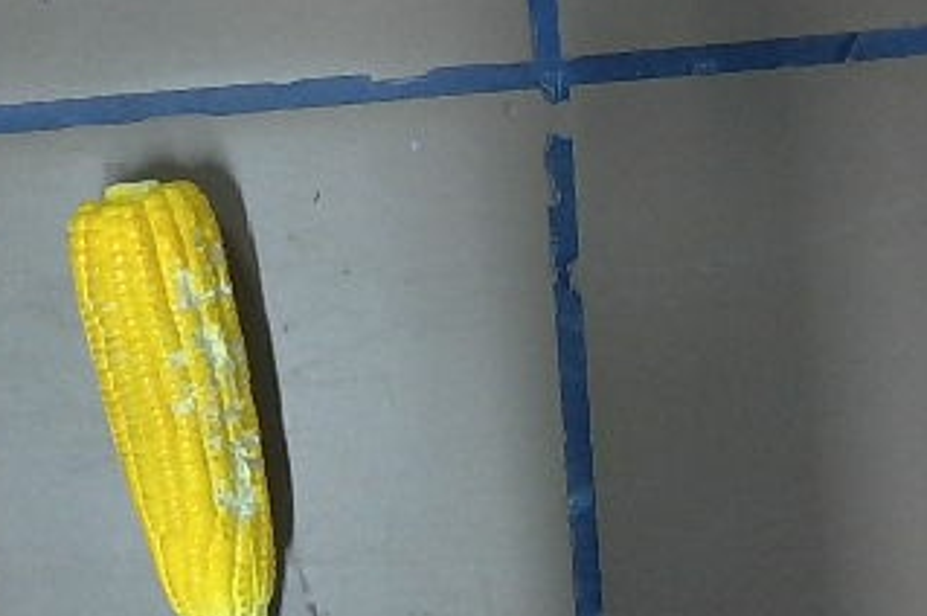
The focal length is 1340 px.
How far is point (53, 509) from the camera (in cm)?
50.1
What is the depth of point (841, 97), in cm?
46.3
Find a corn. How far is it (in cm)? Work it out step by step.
Pixel: (158, 309)
Endpoints: (116, 450), (256, 420)
Span in the image = sqrt((256 - 116)^2 + (450 - 420)^2) = 143 px
Physical span: about 4.7 cm
Depth = focal length * physical span / span in the image = 1340 * 4.7 / 143 = 44.0 cm
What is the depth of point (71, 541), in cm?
50.3
